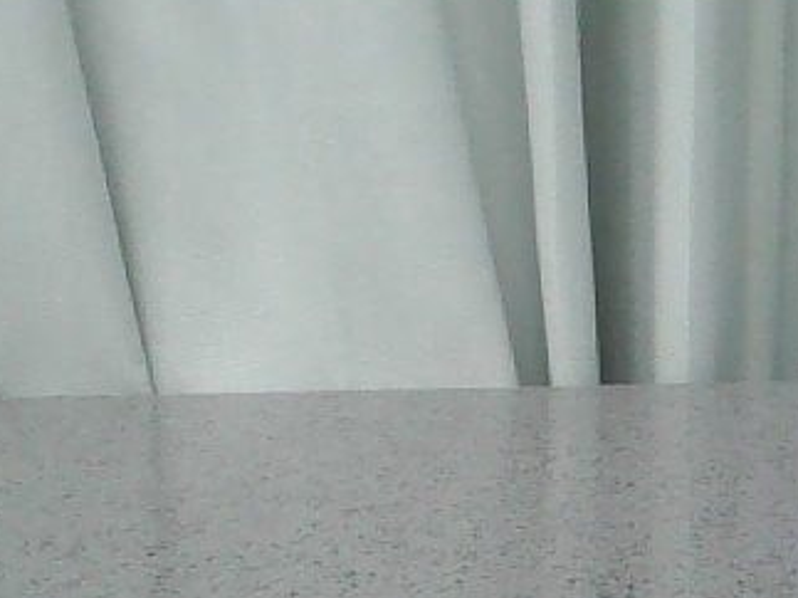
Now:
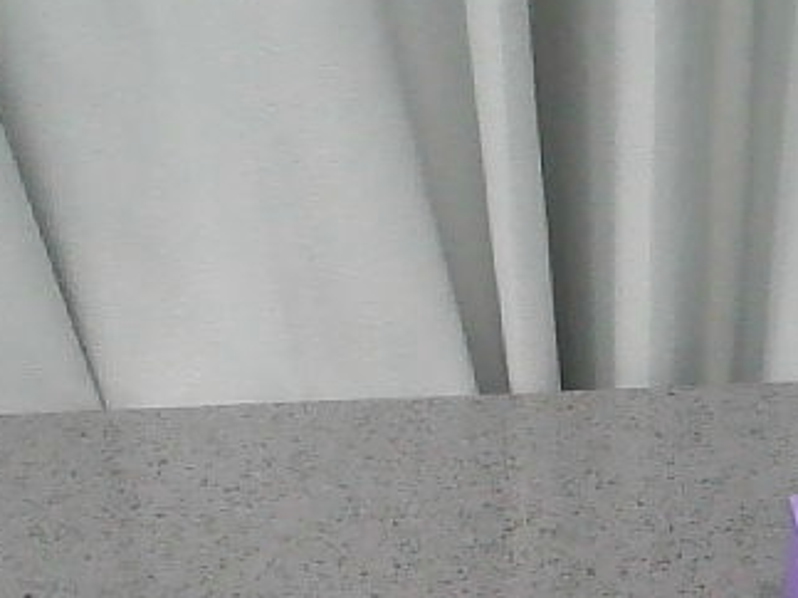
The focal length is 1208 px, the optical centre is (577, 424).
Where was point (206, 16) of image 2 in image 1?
[285, 11]
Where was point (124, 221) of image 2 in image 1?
[193, 208]
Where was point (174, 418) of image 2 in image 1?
[223, 400]
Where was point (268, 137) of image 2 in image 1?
[333, 125]
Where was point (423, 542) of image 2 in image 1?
[463, 468]
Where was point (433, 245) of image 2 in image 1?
[482, 237]
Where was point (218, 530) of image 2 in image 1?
[261, 462]
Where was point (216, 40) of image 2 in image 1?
[292, 34]
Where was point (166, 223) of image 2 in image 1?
[232, 210]
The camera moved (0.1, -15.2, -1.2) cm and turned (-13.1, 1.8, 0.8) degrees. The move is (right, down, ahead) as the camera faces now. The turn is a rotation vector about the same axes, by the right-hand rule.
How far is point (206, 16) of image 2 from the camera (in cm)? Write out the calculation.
In image 1: (285, 11)
Lens distortion: small
Corrected for the turn = (285, 11) rotated by (13.1, -1.8, -0.8) degrees = (199, -331)
Parallax in y = -331 - 16 = -347 px
Pixels from centre = -331 - 424 = -755 px
Depth = (focal length * move down - pixels from centre * move ahead) / parallax = (1208 * (-15.2) - (-755) * (-1.2)) / (-347) = (-18361.6 - 906) / (-347) = -19267.6 / (-347) = 55.5 cm
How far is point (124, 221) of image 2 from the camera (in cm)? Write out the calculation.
In image 1: (193, 208)
Lens distortion: small
Corrected for the turn = (193, 208) rotated by (13.1, -1.8, -0.8) degrees = (116, -93)
Parallax in y = -93 - 221 = -314 px
Pixels from centre = -93 - 424 = -517 px
Depth = (focal length * move down - pixels from centre * move ahead) / parallax = (1208 * (-15.2) - (-517) * (-1.2)) / (-314) = (-18361.6 - 620.4) / (-314) = -18982 / (-314) = 60.5 cm
